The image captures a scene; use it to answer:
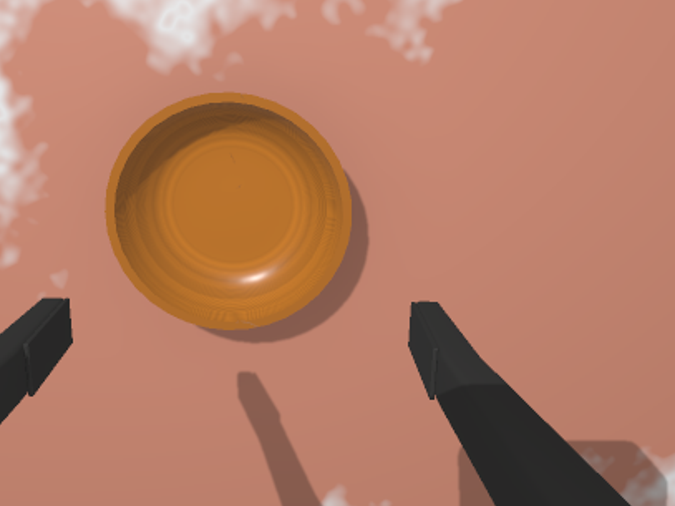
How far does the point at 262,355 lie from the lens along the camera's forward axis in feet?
0.738

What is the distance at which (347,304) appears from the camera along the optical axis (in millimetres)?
221

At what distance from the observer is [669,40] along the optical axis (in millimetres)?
199

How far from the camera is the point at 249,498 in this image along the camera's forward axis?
0.245 m

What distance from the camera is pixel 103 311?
0.214 meters

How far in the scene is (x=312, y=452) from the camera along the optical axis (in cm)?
24.0

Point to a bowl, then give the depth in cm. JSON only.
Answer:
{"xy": [228, 211], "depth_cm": 20.1}

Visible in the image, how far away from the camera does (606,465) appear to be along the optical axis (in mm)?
253

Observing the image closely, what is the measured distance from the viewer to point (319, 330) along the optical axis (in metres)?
0.223
